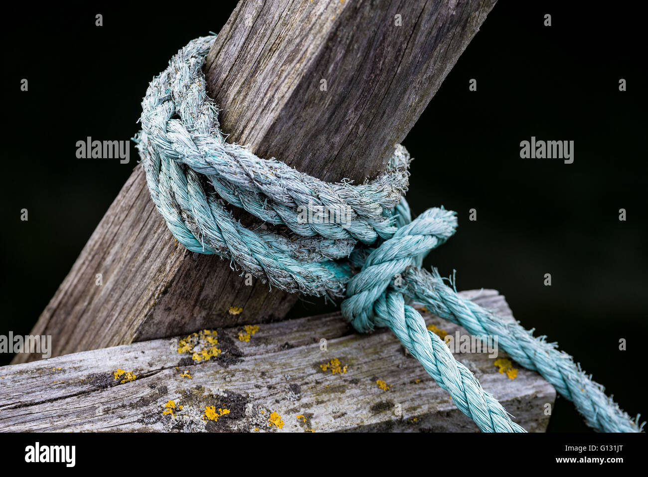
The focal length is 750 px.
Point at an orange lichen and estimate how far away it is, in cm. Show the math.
Pixel: (200, 346)
Edge pixels: (177, 352), (218, 341)
Size in pixels = √((218 - 177)² + (352 - 341)²) = 42 px
Real size ≈ 2.0 cm
Depth = focal length · real size / size in pixels = 750 · 2.0 / 42 = 35.7 cm
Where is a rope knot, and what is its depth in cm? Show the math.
Pixel: (395, 264)
Edge pixels: (345, 317), (444, 209)
Size in pixels = √((444 - 345)² + (317 - 209)²) = 147 px
Real size ≈ 7.3 cm
Depth = focal length · real size / size in pixels = 750 · 7.3 / 147 = 37.2 cm
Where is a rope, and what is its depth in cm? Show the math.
Pixel: (332, 246)
Edge pixels: (142, 114), (639, 429)
Size in pixels = √((639 - 142)² + (429 - 114)²) = 588 px
Real size ≈ 27.5 cm
Depth = focal length · real size / size in pixels = 750 · 27.5 / 588 = 35.1 cm
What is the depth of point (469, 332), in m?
0.396
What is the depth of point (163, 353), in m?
0.364
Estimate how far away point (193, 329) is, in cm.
37.7
